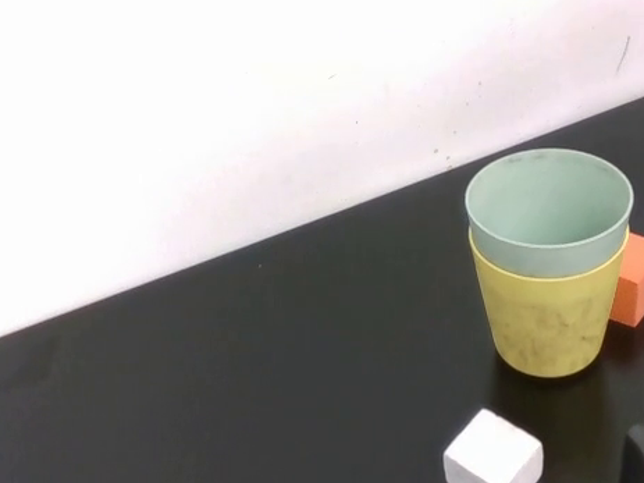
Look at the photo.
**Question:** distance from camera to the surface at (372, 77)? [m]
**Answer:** 0.581

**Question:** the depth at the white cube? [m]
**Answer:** 0.397

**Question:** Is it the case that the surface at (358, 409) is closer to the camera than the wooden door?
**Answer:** Not visible.

